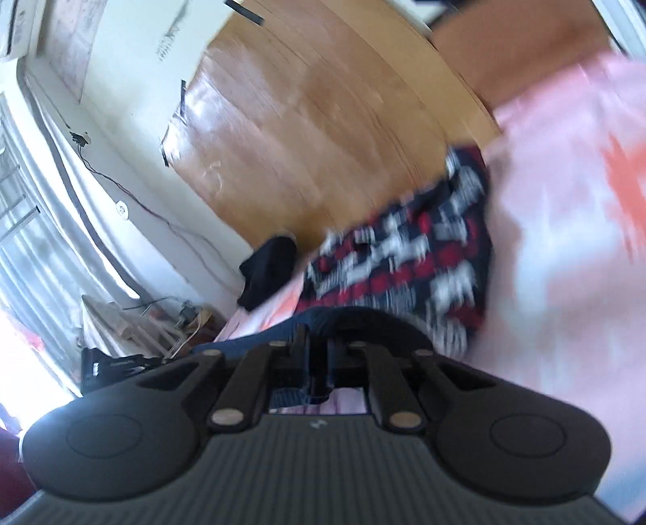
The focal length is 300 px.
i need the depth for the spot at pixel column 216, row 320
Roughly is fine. ~102 centimetres
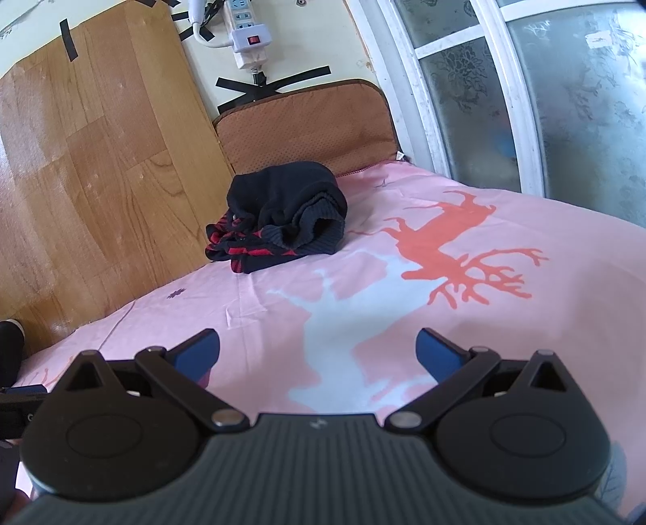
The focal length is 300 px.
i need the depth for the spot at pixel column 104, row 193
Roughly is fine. ~38 centimetres
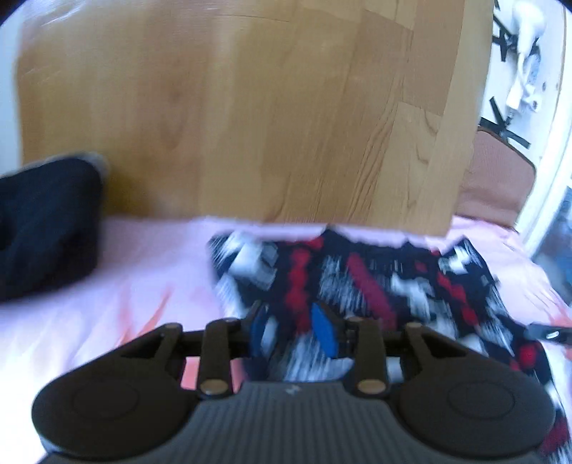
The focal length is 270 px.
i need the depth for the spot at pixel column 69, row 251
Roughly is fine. ~18 centimetres
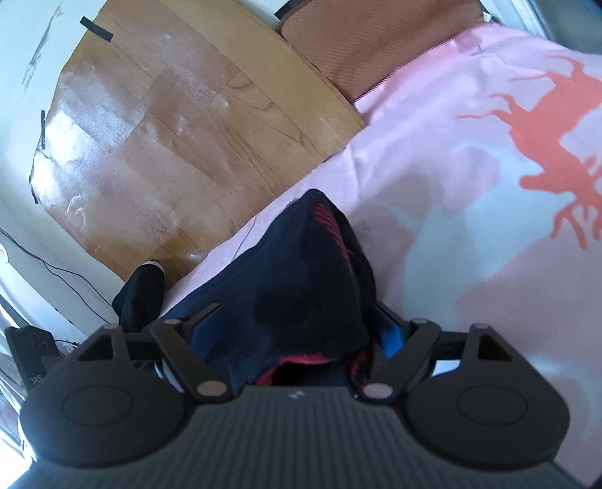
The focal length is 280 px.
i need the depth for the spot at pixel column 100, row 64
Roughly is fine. ~34 centimetres
